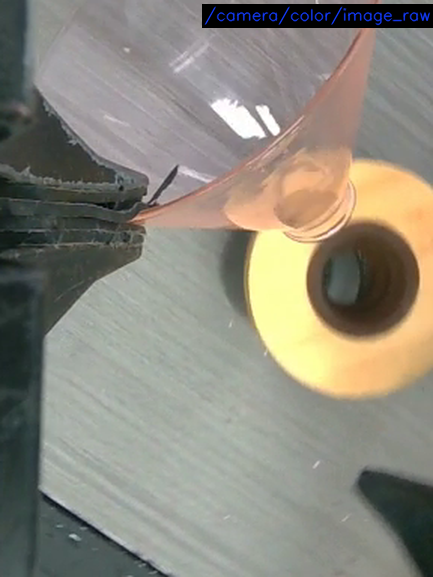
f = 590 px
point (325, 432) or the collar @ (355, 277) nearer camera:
The collar @ (355, 277).
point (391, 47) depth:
0.44 meters.
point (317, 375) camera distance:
0.30 meters.
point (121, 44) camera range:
0.19 meters.
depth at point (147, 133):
0.19 meters.
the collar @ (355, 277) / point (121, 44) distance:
0.18 meters.
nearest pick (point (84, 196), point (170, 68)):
Point (84, 196).
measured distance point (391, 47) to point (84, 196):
0.41 meters.
